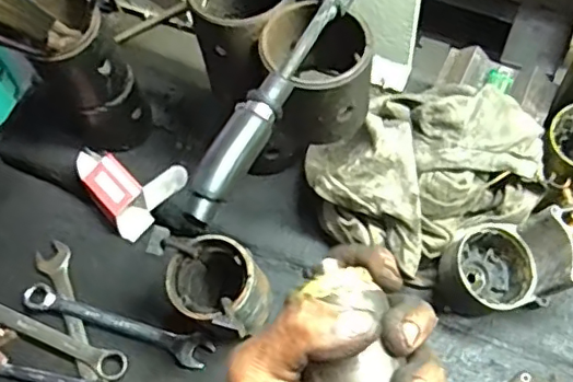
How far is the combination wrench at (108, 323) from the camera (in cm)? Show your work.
Edge pixels: (22, 293), (204, 361)
True span parallel to the image plane ≈ 19.5 cm
Span in pixels = √((204 − 22)² + (361 − 293)²) = 194 px
Focal length ≈ 610 px
Depth = focal length × true span / span in pixels = 610 × 19.5 / 194 = 61.3 cm
